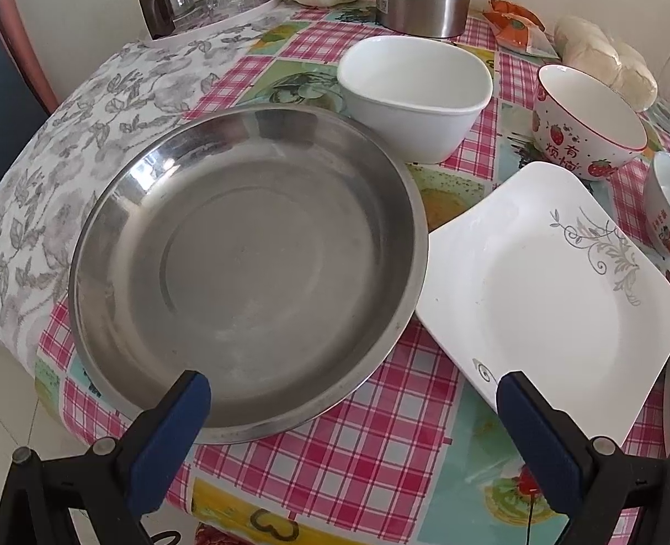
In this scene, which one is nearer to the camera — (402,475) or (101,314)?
(402,475)

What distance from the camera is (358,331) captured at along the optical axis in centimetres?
18.1

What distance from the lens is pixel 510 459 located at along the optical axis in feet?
0.48

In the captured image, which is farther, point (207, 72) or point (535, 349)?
point (207, 72)

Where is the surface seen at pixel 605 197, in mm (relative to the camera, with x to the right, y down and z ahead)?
(236, -67, 221)

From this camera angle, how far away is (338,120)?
221mm

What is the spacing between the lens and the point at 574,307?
17.7 centimetres

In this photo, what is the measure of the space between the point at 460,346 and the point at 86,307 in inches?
8.83

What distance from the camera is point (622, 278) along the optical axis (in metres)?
0.17

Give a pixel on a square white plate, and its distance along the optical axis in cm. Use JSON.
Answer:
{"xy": [545, 284], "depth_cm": 18.5}

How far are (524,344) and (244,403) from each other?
0.522 ft

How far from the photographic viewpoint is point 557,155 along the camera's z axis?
0.729ft

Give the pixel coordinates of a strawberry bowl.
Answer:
(584,123)

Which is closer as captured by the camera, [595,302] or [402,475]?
[402,475]

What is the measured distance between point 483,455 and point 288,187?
0.695ft

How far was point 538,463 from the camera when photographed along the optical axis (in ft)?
0.23

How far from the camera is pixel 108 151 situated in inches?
11.14

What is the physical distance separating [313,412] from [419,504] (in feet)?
0.25

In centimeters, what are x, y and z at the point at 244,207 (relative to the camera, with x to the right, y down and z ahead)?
(-6.4, -4.6, 23.0)

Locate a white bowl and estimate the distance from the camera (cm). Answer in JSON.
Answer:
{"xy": [413, 96], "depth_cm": 26.8}

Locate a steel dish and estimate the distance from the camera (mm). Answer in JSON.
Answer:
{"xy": [248, 267], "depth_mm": 209}
